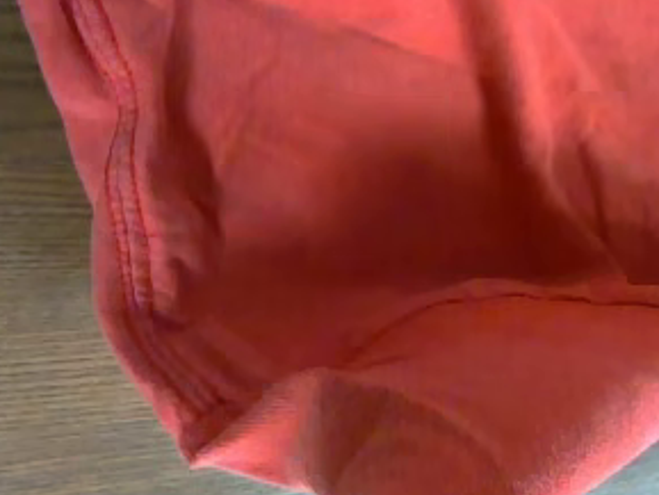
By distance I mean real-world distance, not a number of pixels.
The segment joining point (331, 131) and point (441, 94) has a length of 3.7 centimeters.
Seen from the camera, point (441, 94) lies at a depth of 22.6 centimeters.
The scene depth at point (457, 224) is 23.7 centimeters.
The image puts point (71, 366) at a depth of 21.1 centimeters.
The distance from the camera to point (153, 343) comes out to 20.3 centimeters.
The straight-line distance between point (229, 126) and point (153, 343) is 6.1 centimeters.
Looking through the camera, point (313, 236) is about 22.1 centimeters away.
